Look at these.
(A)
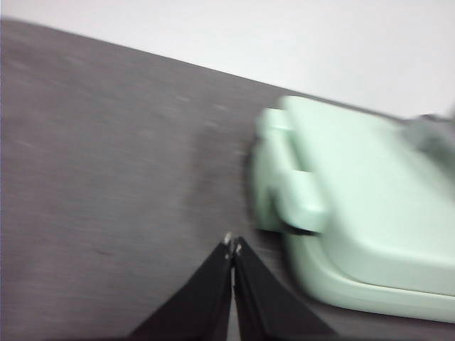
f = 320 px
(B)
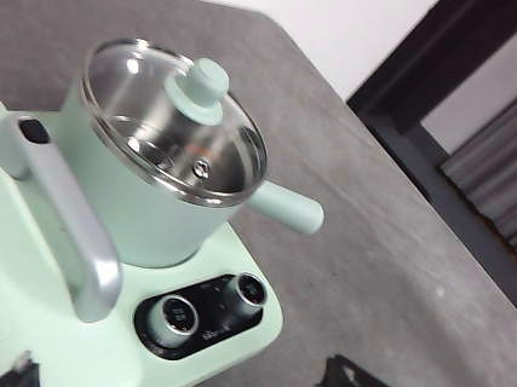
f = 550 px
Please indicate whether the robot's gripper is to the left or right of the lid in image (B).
right
